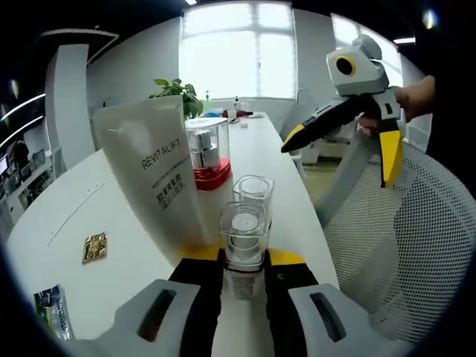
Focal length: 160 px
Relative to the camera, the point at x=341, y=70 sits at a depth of 13.1 cm.
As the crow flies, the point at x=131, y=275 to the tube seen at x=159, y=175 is 19.1 cm.
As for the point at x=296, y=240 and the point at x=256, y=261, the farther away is the point at x=296, y=240.
